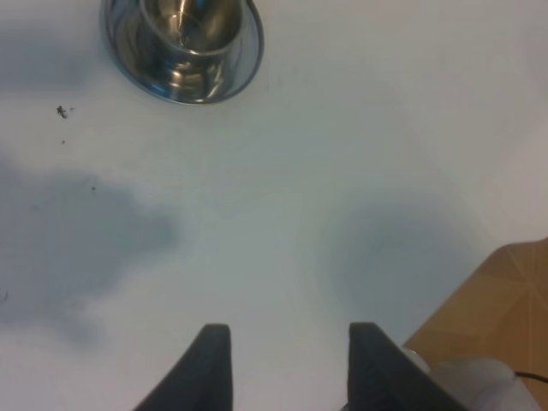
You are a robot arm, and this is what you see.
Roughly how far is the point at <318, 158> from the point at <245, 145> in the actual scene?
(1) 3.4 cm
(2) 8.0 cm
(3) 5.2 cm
(3) 5.2 cm
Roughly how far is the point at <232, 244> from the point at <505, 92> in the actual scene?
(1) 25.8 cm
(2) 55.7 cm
(1) 25.8 cm
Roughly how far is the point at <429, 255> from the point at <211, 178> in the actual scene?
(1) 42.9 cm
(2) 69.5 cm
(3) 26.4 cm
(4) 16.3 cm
(4) 16.3 cm
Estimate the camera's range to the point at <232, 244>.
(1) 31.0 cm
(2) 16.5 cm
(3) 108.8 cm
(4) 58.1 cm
(1) 31.0 cm
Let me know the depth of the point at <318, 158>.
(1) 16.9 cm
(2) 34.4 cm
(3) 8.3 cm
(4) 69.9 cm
(2) 34.4 cm
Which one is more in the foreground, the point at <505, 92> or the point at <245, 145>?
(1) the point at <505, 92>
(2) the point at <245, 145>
(2) the point at <245, 145>
